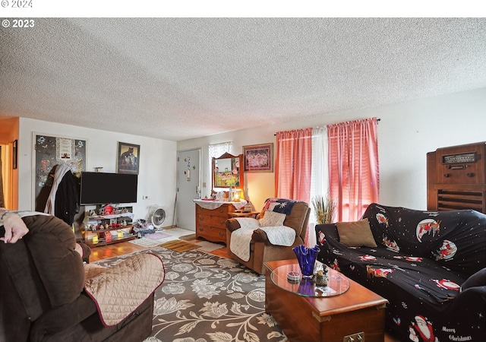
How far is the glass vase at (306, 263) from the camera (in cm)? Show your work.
Endpoints: (304, 245), (304, 278)
Actual size ≈ 26.8 cm
Size in the image = 278 − 245 = 33 px
Focal length ≈ 230 px
Distance from the camera = focal length × actual size ÷ size in the image = 230 × 26.8 ÷ 33 = 186.8 cm
